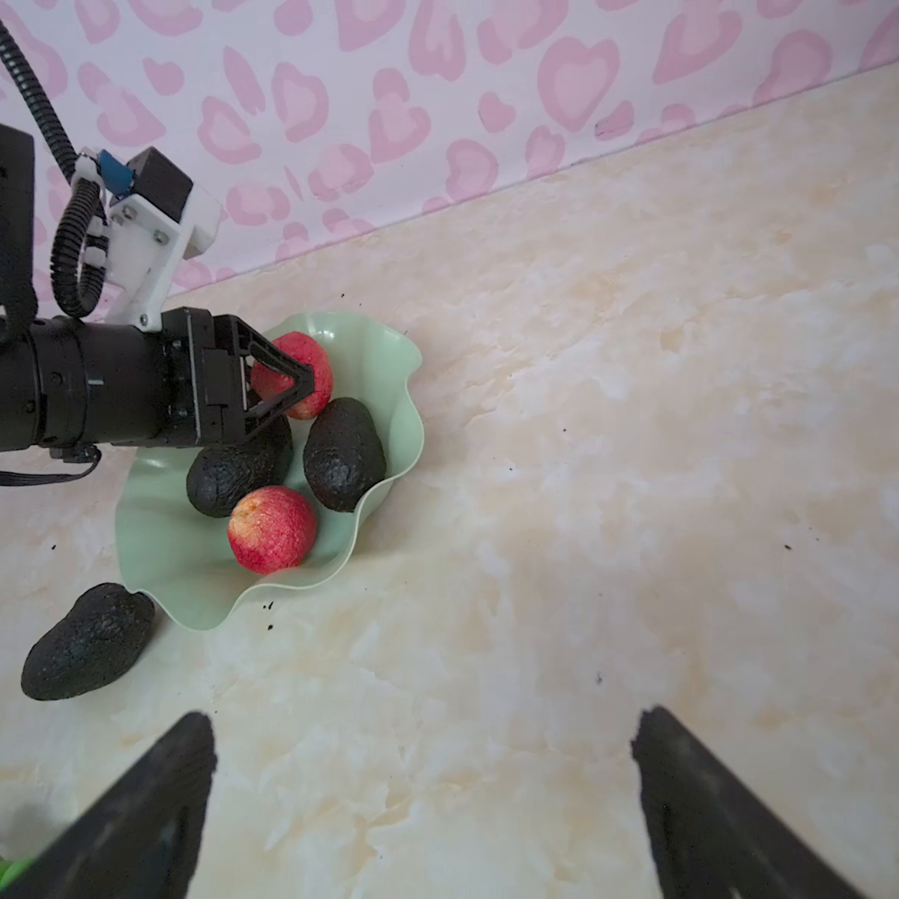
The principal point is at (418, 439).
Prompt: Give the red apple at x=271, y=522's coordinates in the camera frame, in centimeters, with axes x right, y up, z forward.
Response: [-9.2, -4.2, 31.2]

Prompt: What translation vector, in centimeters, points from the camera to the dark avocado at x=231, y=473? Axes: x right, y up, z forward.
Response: [-12.9, -1.5, 34.7]

